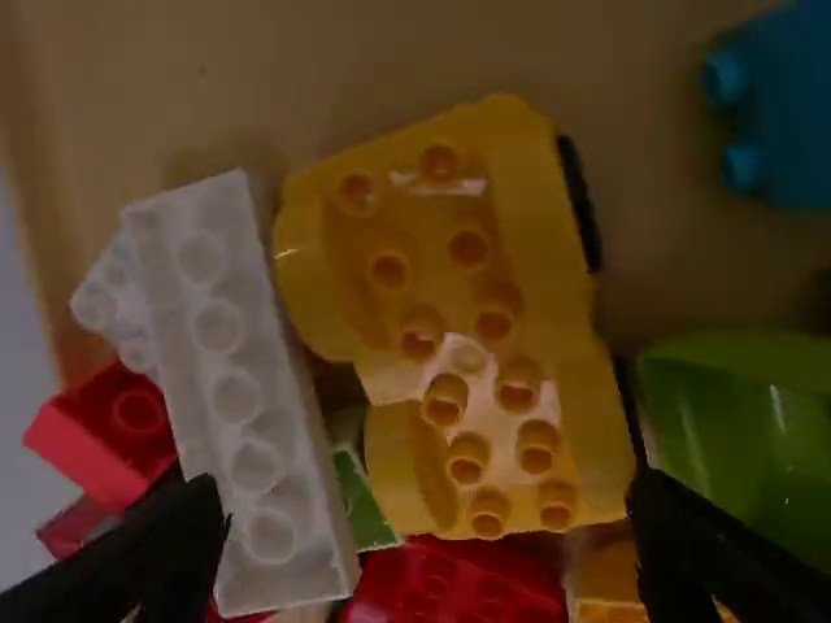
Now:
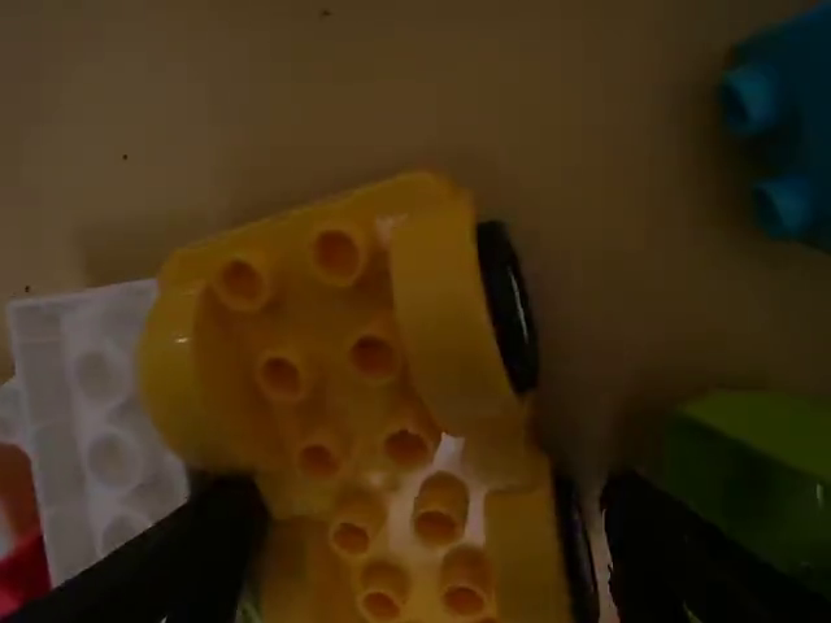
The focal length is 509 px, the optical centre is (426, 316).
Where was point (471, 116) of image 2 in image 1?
[503, 69]
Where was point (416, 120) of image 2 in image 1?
[456, 67]
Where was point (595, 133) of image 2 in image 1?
[602, 94]
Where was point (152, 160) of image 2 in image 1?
[224, 77]
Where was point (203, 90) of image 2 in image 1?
[276, 20]
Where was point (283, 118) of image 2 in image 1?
[344, 53]
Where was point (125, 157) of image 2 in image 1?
[199, 72]
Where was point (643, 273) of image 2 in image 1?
[626, 215]
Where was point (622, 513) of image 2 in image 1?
on the gripper
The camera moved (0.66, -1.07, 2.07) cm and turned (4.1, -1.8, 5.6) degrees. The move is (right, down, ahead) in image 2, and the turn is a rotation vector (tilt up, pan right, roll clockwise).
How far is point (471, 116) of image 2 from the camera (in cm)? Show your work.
Same point in image 1: (503, 69)
Lens distortion: small
Corrected for the turn = (503, 69) rotated by (-4.1, 1.8, -5.6) degrees = (495, 105)
Parallax in x = 495 - 471 = 24 px
Pixels from centre = 495 - 426 = 69 px
Depth = (focal length * move right - pixels from centre * move ahead) / parallax = (509 * 0.66 - 69 * 2.07) / 24 = (335.94 - 142.83) / 24 = 193.11 / 24 = 8.0 cm
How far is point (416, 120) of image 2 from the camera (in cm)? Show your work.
Same point in image 1: (456, 67)
Lens distortion: small
Corrected for the turn = (456, 67) rotated by (-4.1, 1.8, -5.6) degrees = (449, 108)
Parallax in x = 449 - 416 = 33 px
Pixels from centre = 449 - 426 = 23 px
Depth = (focal length * move right - pixels from centre * move ahead) / parallax = (509 * 0.66 - 23 * 2.07) / 33 = (335.94 - 47.61) / 33 = 288.33 / 33 = 8.7 cm
